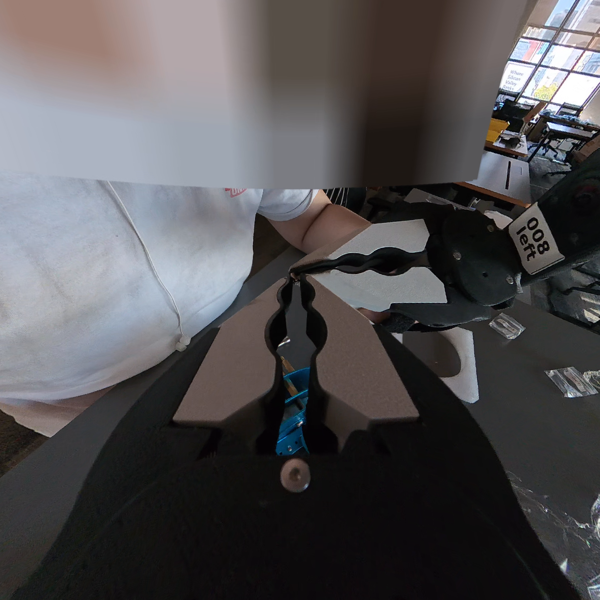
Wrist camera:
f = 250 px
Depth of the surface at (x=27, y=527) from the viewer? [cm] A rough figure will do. About 20 cm
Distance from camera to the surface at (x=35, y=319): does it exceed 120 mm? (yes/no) Yes
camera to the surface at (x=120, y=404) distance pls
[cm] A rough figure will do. About 27 cm
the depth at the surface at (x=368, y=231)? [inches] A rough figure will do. About 6 in
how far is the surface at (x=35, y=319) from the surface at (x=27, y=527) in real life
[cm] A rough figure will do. About 17 cm
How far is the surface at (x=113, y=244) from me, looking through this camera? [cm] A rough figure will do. About 22 cm
